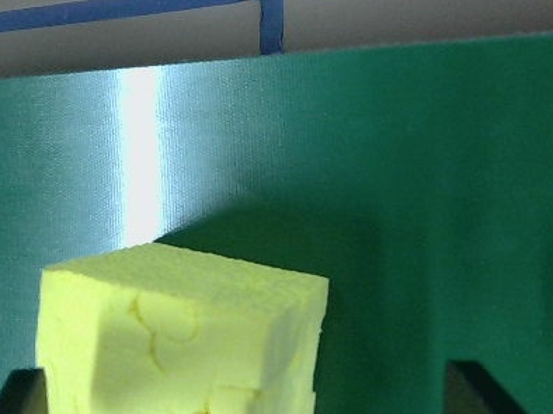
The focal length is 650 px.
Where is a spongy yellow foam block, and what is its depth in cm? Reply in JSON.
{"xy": [176, 354], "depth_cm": 14.6}
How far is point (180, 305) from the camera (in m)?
0.147
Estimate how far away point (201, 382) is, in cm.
14.4
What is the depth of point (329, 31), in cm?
25.5
